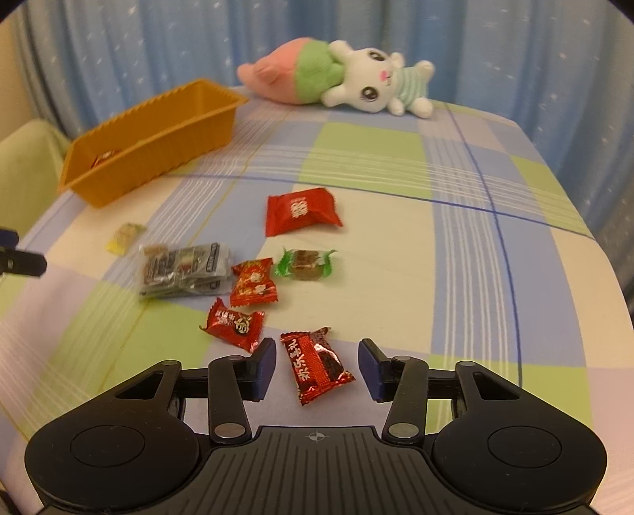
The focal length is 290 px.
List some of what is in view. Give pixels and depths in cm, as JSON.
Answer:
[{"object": "soft toy", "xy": [337, 79], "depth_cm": 41.5}]

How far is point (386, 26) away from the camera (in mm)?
465

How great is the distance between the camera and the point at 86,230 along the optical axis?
28.4 centimetres

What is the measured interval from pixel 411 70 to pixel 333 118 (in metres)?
0.174

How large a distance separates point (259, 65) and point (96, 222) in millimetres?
356

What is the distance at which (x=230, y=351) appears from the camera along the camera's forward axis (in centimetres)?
18.9

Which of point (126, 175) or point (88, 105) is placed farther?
point (88, 105)

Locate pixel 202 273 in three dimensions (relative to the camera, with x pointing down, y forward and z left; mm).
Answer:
(0, 208, 84)

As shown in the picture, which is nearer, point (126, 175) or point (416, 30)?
point (126, 175)

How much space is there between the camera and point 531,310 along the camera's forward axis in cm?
19.5

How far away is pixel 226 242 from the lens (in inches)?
10.08

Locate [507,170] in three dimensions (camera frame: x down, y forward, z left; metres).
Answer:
(-0.143, 0.331, -0.265)

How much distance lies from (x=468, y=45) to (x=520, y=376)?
2.202 ft

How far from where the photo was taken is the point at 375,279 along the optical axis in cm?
22.4

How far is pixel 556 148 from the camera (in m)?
0.565

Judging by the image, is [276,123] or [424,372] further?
[276,123]

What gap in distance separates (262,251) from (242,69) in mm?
495

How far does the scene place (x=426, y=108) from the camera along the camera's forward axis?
1.371 ft
